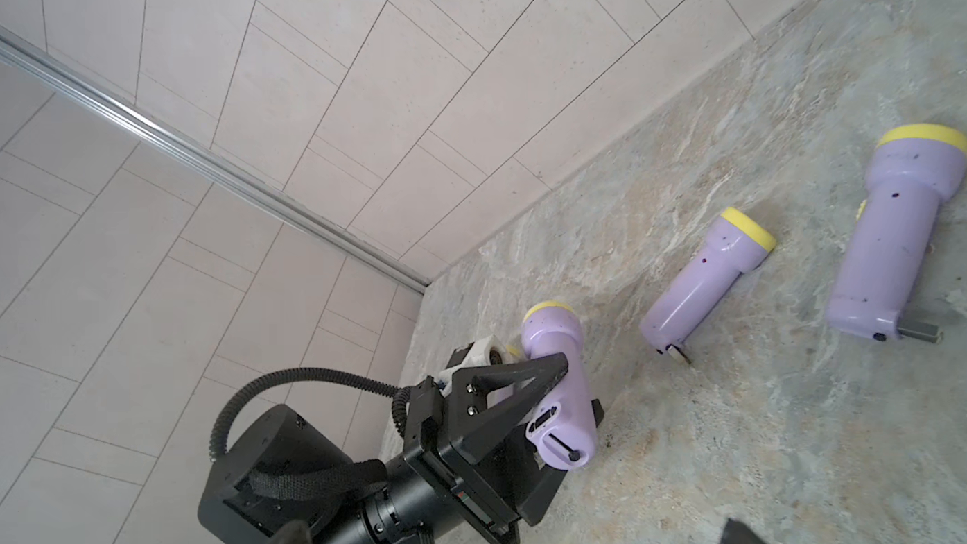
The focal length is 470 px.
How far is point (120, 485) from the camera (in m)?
0.644
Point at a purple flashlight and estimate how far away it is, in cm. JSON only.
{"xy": [562, 428], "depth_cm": 26.2}
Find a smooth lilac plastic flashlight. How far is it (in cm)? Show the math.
Position in the image: (918, 165)
Endpoints: (880, 341), (916, 124)
Apparent span = √((916 - 880)² + (341 - 124)²) = 220 px
Real span ≈ 12.1 cm
Depth = focal length × real span / apparent span = 470 × 12.1 / 220 = 25.9 cm
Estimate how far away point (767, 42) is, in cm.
47.4
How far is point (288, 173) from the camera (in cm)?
85.1
